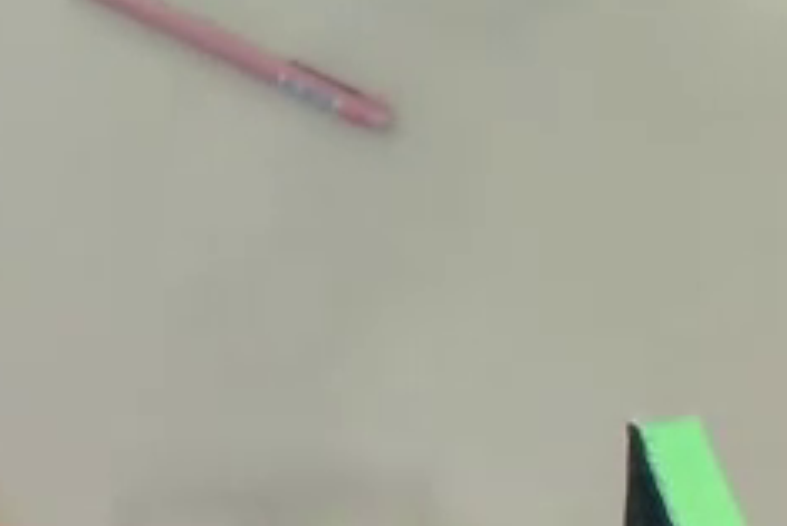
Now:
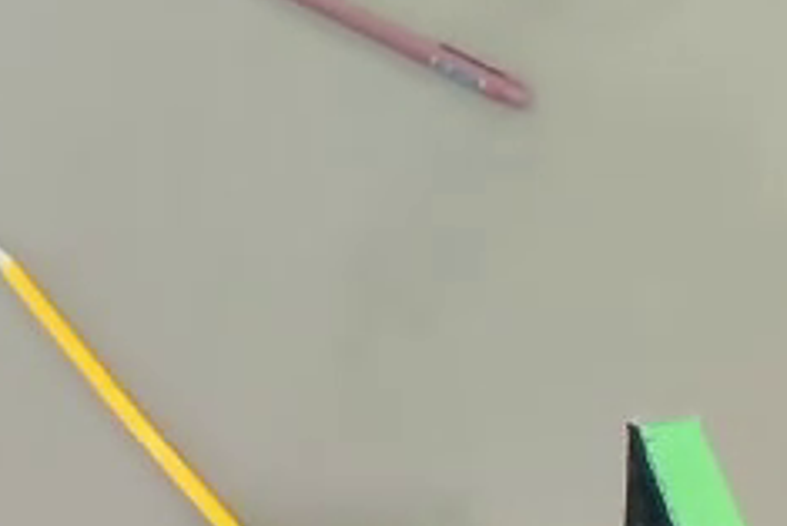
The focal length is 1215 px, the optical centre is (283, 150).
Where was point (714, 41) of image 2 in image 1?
[605, 51]
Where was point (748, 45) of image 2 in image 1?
[644, 54]
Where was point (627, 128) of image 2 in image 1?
[506, 154]
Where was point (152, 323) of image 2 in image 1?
out of view
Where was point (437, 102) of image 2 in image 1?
[284, 127]
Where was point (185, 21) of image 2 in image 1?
out of view
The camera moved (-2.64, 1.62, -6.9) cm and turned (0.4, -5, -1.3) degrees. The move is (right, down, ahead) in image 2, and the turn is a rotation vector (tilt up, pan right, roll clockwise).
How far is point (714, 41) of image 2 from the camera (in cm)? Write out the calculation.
Match in image 1: (605, 51)
Lens distortion: too large to triangulate
Depth ≈ 52.1 cm
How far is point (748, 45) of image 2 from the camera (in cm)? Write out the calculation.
Match in image 1: (644, 54)
Lens distortion: too large to triangulate
Depth ≈ 51.9 cm
